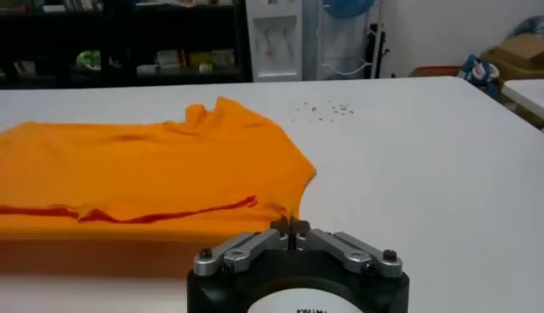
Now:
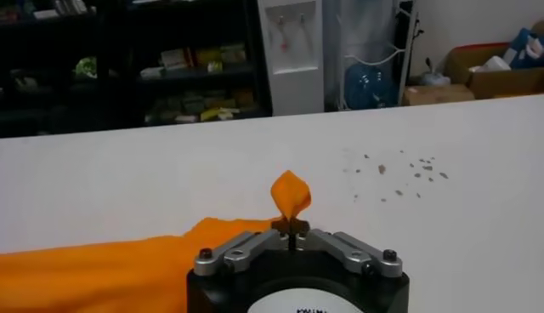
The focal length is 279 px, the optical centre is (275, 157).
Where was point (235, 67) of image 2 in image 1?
[223, 69]
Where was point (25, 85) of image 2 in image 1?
[24, 73]
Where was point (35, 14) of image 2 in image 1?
[43, 7]
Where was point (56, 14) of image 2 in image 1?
[63, 8]
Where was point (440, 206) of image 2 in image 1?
[344, 125]
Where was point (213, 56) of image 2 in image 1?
[205, 58]
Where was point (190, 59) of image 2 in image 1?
[184, 59]
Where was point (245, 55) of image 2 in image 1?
[233, 59]
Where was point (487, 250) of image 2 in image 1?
[363, 142]
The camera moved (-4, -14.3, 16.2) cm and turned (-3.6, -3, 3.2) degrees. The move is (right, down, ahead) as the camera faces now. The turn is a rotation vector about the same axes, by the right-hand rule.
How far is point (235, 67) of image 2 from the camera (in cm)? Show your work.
In image 1: (223, 69)
Lens distortion: small
With the camera's turn undone = (223, 69) rotated by (3.6, 3, -3.2) degrees = (232, 53)
Parallax in y = 53 - 67 = -14 px
Pixels from centre = 53 - 157 = -104 px
Depth = (focal length * move down - pixels from centre * move ahead) / parallax = (279 * (-14.3) - (-104) * 16.2) / (-14) = (-3989.7 - (-1684.8)) / (-14) = -2304.9 / (-14) = 164.6 cm
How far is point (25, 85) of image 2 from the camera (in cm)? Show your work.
In image 1: (24, 73)
Lens distortion: small
With the camera's turn undone = (24, 73) rotated by (3.6, 3, -3.2) degrees = (40, 71)
Parallax in x = 40 - 25 = 15 px
Pixels from centre = 40 - 275 = -235 px
Depth = (focal length * move right - pixels from centre * move ahead) / parallax = (279 * (-4) - (-235) * 16.2) / 15 = (-1116 - (-3807)) / 15 = 2691 / 15 = 179.4 cm
